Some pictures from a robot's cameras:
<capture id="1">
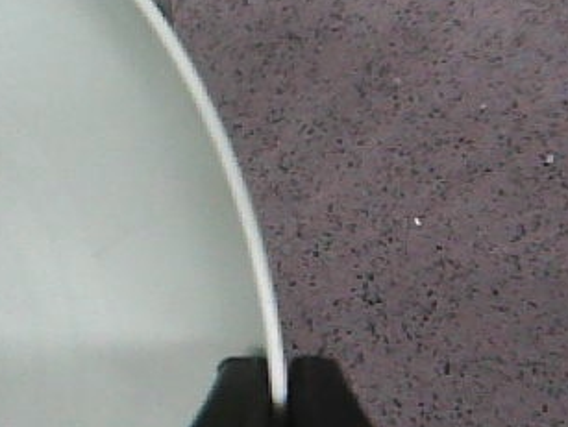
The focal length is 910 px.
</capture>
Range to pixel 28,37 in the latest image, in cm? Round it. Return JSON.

{"result_cm": 15}

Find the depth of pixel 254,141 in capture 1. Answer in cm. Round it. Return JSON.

{"result_cm": 32}

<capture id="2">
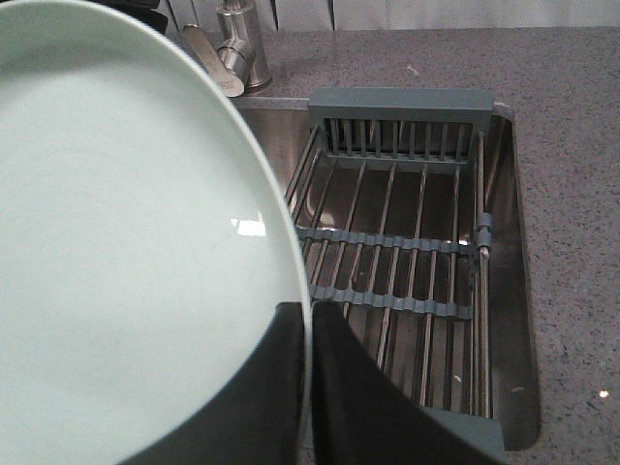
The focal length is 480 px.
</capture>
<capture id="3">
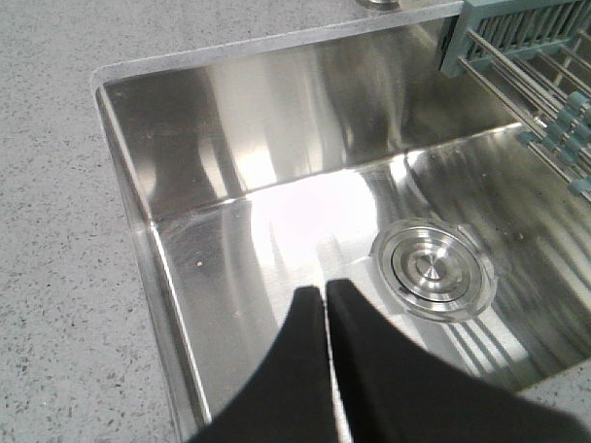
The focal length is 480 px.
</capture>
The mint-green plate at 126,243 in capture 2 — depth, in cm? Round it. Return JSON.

{"result_cm": 15}

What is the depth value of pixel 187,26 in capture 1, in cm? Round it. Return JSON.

{"result_cm": 33}

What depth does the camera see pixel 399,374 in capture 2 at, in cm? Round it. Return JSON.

{"result_cm": 32}

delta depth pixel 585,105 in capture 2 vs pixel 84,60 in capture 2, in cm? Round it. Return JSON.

{"result_cm": 31}

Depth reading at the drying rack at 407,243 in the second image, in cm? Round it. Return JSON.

{"result_cm": 40}

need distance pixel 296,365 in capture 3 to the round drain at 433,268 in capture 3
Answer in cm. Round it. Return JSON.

{"result_cm": 47}

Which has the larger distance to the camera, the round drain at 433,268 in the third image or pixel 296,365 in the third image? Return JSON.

{"result": "round drain at 433,268 in the third image"}

